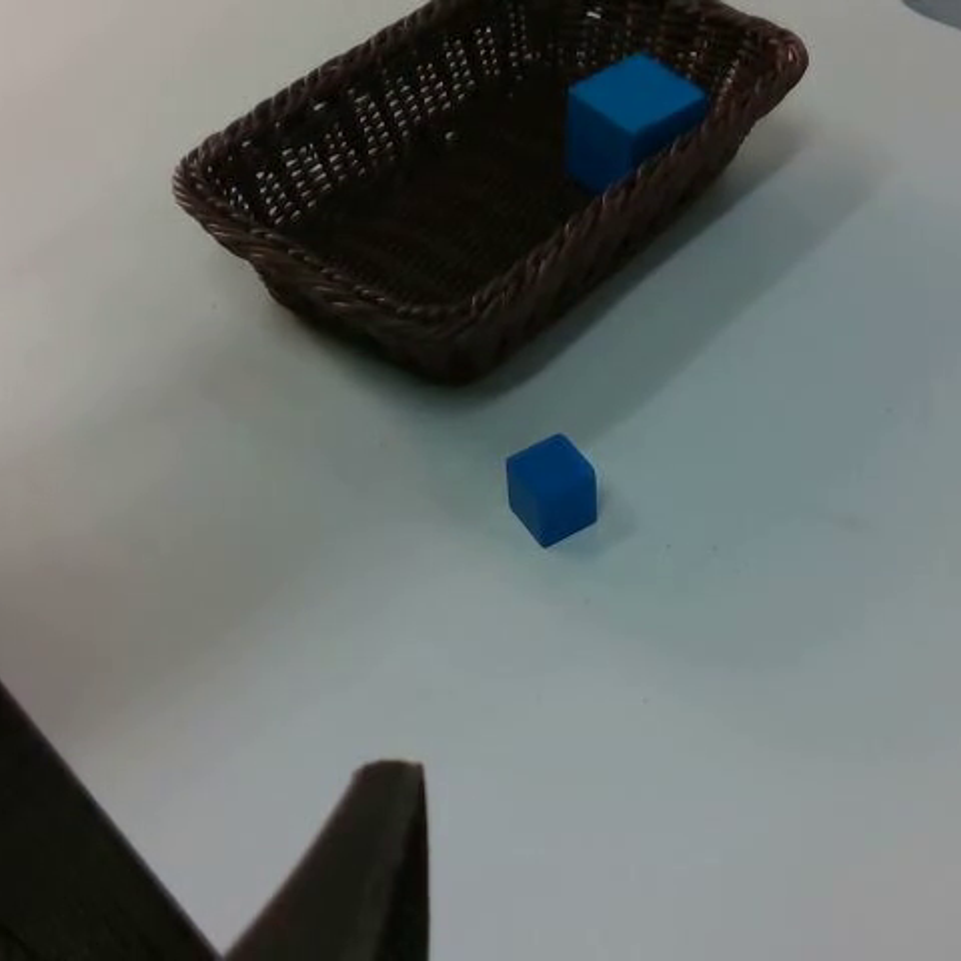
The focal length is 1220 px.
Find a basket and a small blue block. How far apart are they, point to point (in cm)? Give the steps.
Basket: at (397, 199), depth ≈ 65.1 cm
Small blue block: at (629, 109), depth ≈ 59.5 cm
Offset across the image ≈ 12.0 cm
Depth offset = 65.1 − 59.5 = 5.6 cm
Total distance = √(offset across the image² + depth offset²) = √(12.0² + 5.6²) = 13.2 cm
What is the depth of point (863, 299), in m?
0.59
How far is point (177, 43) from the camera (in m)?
0.79
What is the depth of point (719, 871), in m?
0.41
